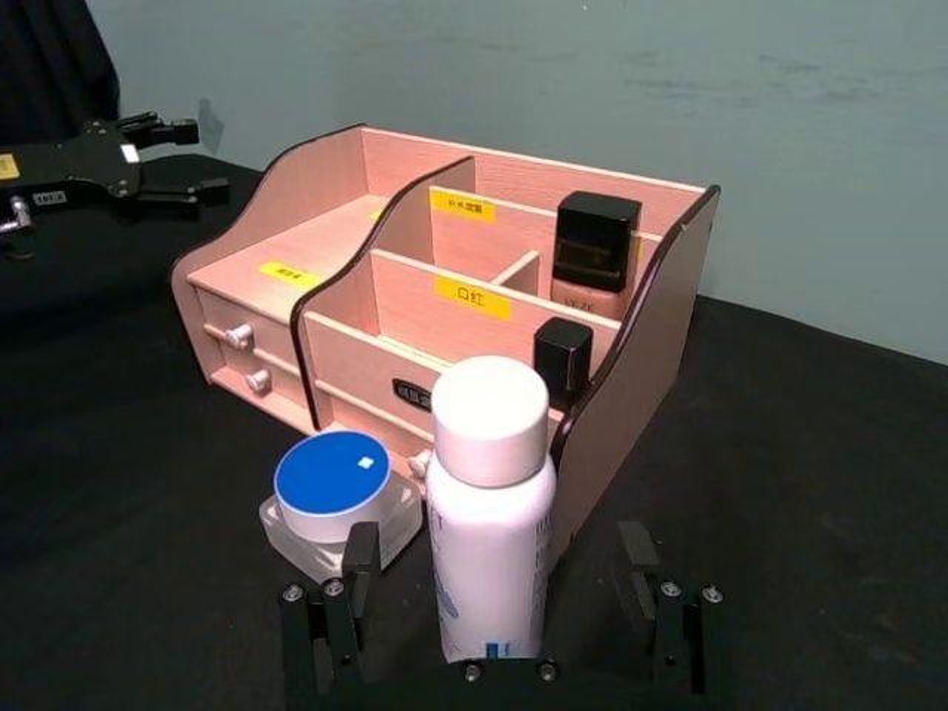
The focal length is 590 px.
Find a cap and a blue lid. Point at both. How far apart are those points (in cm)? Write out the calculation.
Cap: at (489, 399), depth ~ 17.3 cm
Blue lid: at (334, 470), depth ~ 27.0 cm
Difference across the image ~ 8.0 cm
Depth difference = 27.0 - 17.3 = 9.7 cm
Distance = sqrt(difference across the image**2 + depth difference**2) = sqrt(8.0**2 + 9.7**2) = 12.6 cm
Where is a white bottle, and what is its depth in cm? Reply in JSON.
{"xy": [492, 474], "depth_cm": 17.1}
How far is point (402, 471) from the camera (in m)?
0.332
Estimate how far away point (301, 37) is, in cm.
64.7
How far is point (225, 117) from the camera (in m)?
0.798
